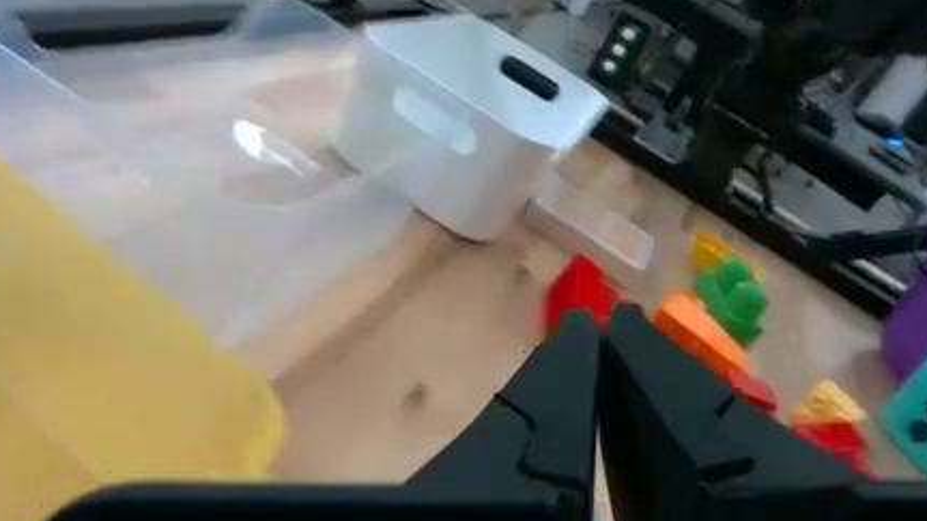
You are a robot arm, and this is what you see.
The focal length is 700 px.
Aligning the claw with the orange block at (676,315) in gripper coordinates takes 7.8 cm right and 14.9 cm down.
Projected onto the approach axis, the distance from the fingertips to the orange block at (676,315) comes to 28.4 cm.
